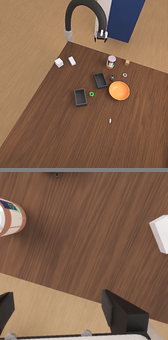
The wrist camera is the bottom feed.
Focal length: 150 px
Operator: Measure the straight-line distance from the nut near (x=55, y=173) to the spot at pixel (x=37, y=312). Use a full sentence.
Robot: A string stretched from the nut near (x=55, y=173) to the spot at pixel (x=37, y=312) would measure 115.3 centimeters.
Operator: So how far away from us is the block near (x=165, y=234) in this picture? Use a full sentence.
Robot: The depth at the block near (x=165, y=234) is 34.4 centimeters.
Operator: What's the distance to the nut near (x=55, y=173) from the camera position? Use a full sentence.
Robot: The nut near (x=55, y=173) is at a depth of 30.6 centimeters.
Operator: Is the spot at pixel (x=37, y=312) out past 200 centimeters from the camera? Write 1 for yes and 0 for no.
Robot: 0
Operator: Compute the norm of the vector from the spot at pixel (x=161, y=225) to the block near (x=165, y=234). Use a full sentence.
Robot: The distance of the spot at pixel (x=161, y=225) from the block near (x=165, y=234) is about 2.4 centimeters.
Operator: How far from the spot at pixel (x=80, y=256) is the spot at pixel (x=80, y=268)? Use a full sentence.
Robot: distance from the spot at pixel (x=80, y=268) to the spot at pixel (x=80, y=256) is roughly 3.0 centimeters
